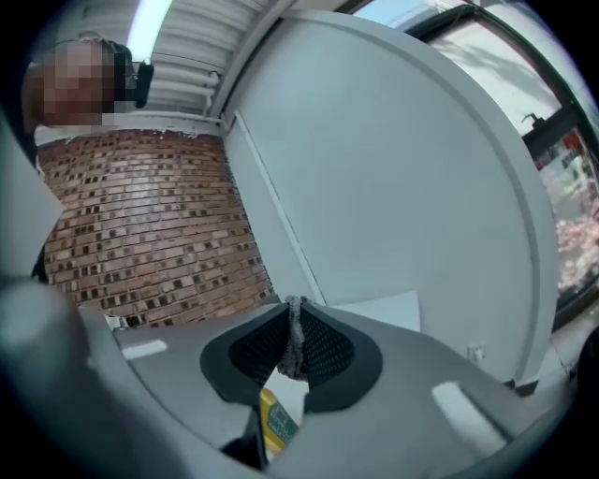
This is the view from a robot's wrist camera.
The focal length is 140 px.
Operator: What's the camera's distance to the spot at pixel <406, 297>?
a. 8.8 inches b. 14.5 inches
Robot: b
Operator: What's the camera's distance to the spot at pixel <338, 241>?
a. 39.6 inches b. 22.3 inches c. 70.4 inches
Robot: b
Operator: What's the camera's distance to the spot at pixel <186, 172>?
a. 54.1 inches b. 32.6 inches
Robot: b
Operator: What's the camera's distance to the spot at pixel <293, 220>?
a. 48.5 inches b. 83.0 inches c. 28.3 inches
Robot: c
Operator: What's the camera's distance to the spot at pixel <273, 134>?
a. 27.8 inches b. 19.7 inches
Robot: a
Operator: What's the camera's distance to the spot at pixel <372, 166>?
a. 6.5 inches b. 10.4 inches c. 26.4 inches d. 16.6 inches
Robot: d
